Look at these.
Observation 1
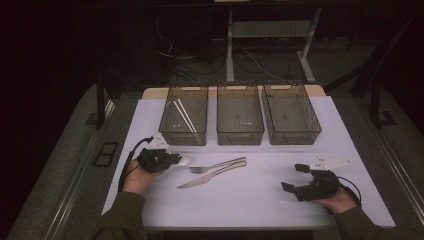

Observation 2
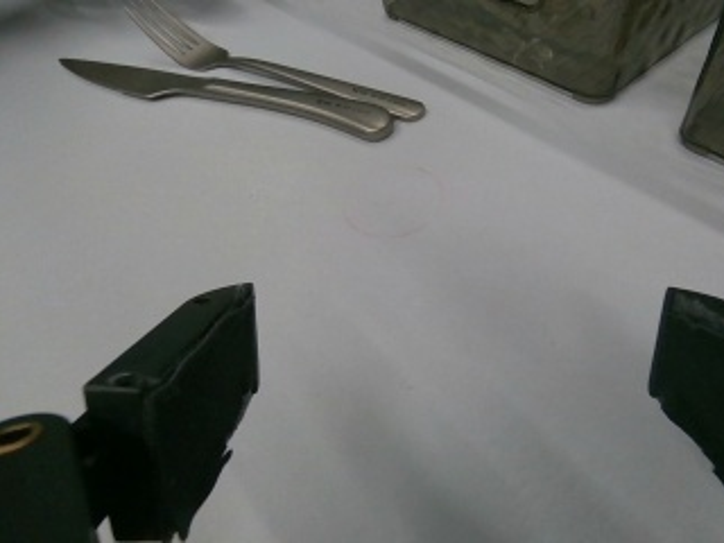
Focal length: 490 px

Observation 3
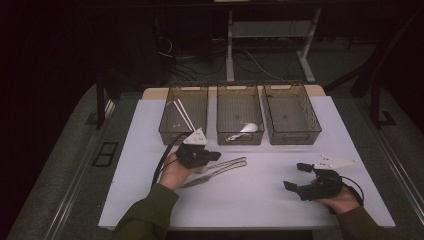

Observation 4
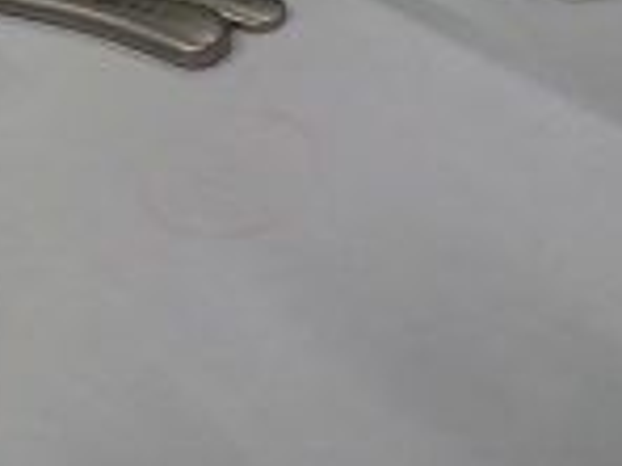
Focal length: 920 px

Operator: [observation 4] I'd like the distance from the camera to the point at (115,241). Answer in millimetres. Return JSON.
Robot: {"estimate_mm": 189}
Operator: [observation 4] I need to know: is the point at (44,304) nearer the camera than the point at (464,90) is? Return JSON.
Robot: {"estimate": true}
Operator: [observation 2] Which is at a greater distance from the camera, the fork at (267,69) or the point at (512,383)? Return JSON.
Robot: {"estimate": "fork at (267,69)"}
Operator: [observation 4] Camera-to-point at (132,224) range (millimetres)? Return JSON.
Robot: {"estimate_mm": 192}
